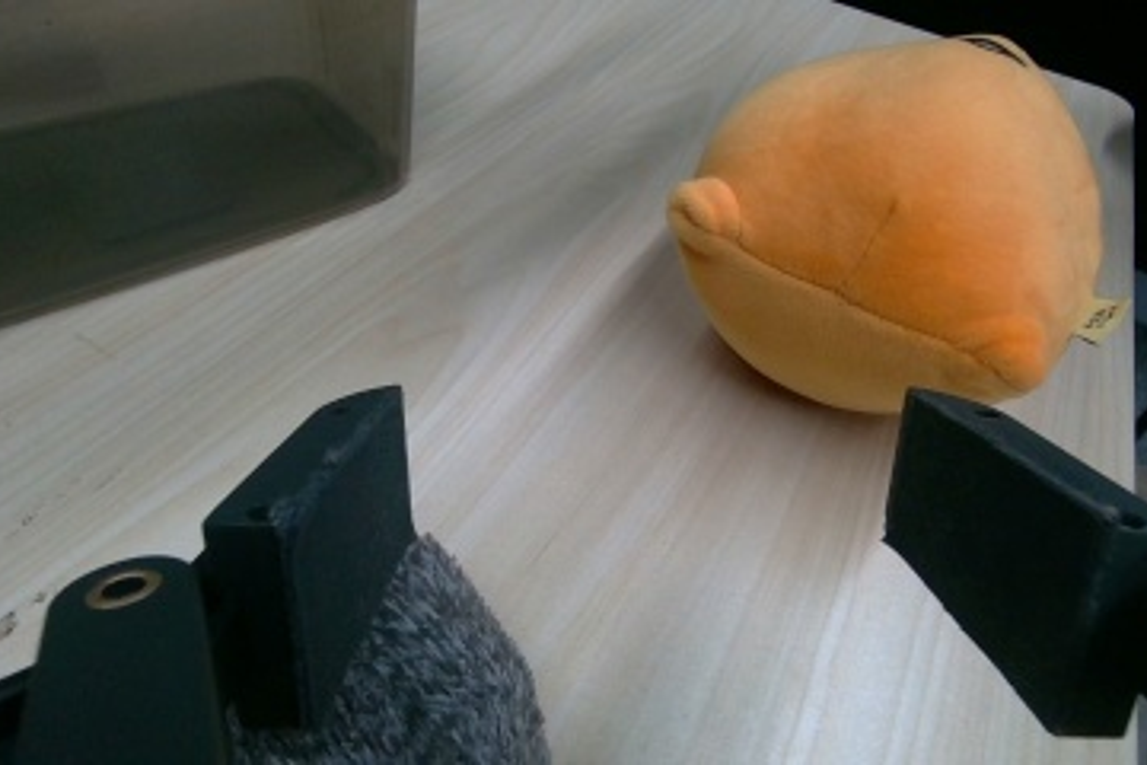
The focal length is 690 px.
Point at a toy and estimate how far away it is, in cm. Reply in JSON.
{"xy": [887, 208], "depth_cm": 18.0}
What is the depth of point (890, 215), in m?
0.180
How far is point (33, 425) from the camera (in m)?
0.206
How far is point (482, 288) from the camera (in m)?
0.268
